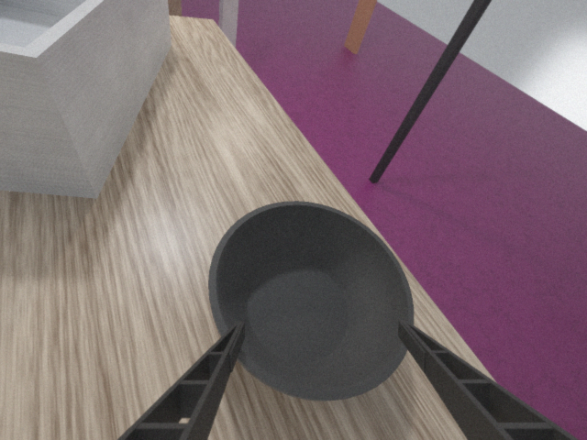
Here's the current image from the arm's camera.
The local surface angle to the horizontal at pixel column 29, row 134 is 90°.
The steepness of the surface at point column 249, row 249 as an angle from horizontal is 60°.
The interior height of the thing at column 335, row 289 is 0.04 m.
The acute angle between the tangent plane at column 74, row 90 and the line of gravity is 0°.
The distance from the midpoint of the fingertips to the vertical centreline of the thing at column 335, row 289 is 0.04 m.
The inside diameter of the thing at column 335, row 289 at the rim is 0.12 m.
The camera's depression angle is 48°.
